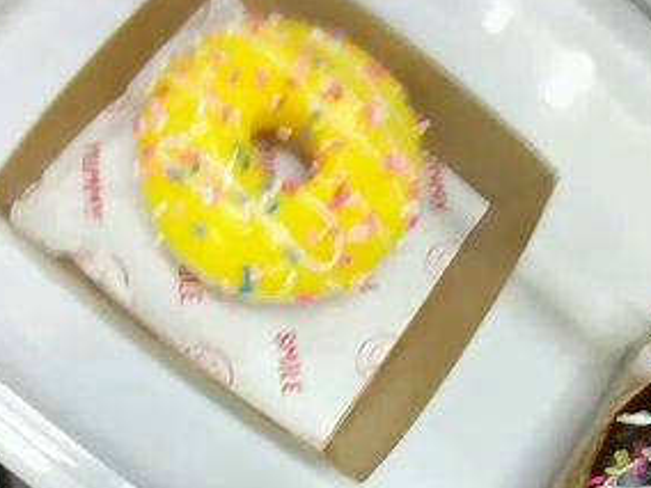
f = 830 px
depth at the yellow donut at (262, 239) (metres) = 0.243
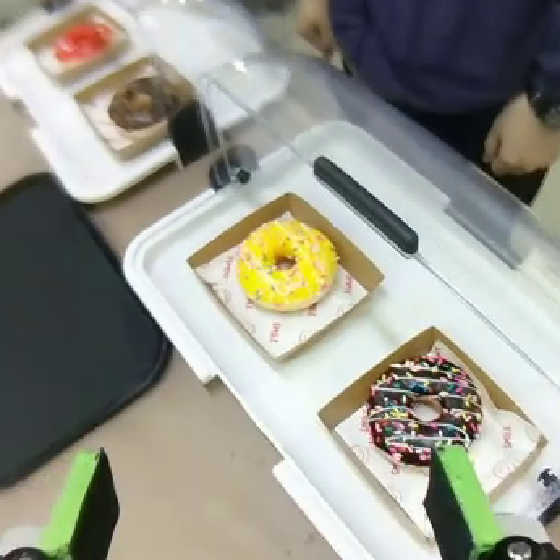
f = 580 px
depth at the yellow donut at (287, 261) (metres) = 0.558
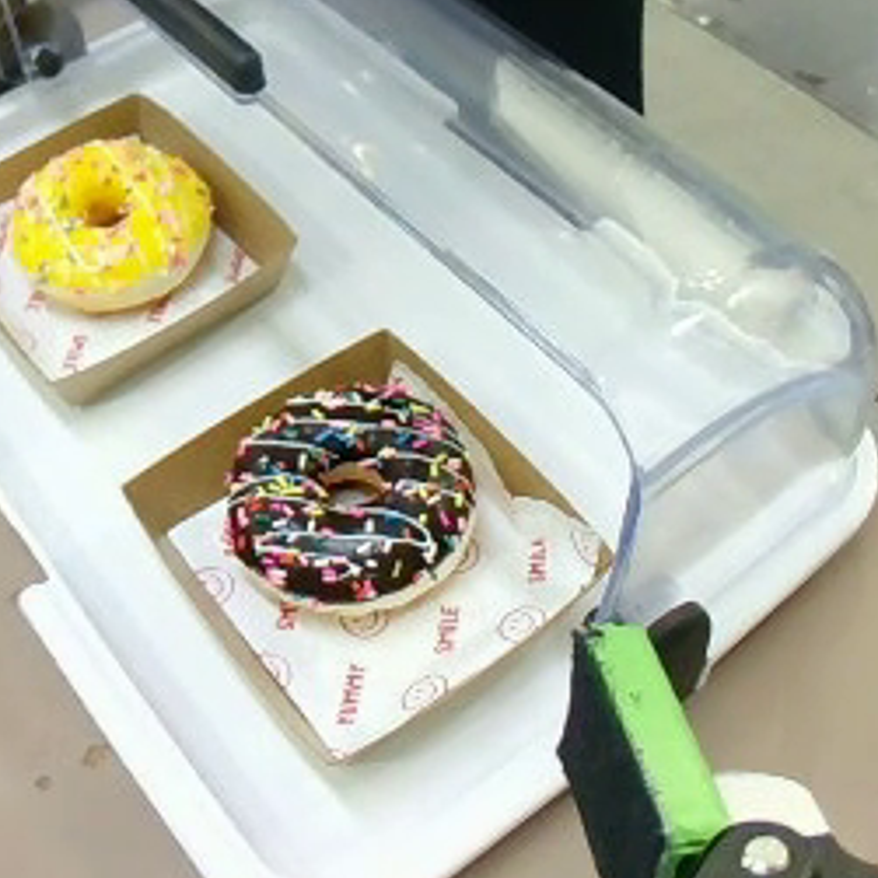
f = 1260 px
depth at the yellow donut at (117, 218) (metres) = 0.597
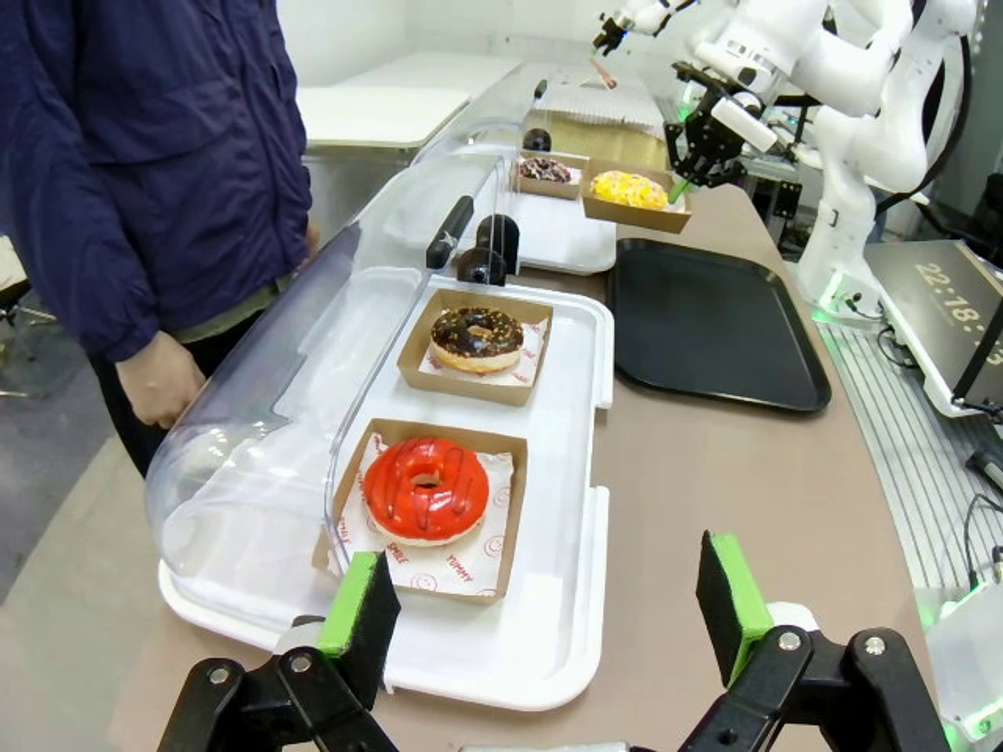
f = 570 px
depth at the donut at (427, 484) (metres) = 0.413
